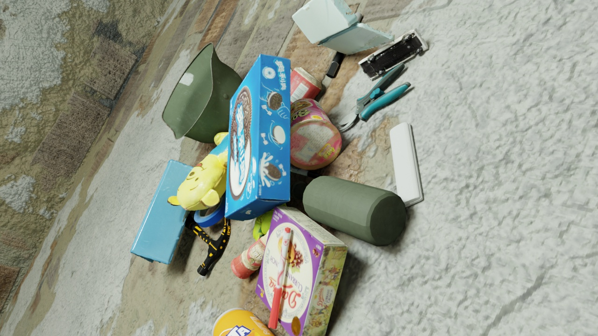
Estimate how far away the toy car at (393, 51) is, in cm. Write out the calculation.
Edge pixels: (363, 71), (422, 38)
True size across the line of sight: about 11.0 cm
Size in pixels = sqrt((422 - 363)^2 + (71 - 38)^2) = 68 px
Focal length: about 430 px
Depth = focal length * true size / size in pixels = 430 * 11.0 / 68 = 69.6 cm
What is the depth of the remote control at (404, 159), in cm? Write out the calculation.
Edge pixels: (398, 124), (411, 205)
True size across the line of sight: about 11.3 cm
Size in pixels = sqrt((411 - 398)^2 + (205 - 124)^2) = 82 px
Depth = focal length * true size / size in pixels = 430 * 11.3 / 82 = 59.3 cm
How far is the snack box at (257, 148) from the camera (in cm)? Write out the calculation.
Edge pixels: (261, 54), (253, 218)
True size across the line of sight: about 28.1 cm
Size in pixels = sqrt((261 - 253)^2 + (218 - 54)^2) = 164 px
Depth = focal length * true size / size in pixels = 430 * 28.1 / 164 = 73.7 cm
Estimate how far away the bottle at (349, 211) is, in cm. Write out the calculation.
Edge pixels: (296, 184), (404, 227)
True size across the line of sight: about 16.7 cm
Size in pixels = sqrt((404 - 296)^2 + (227 - 184)^2) = 116 px
Depth = focal length * true size / size in pixels = 430 * 16.7 / 116 = 61.9 cm
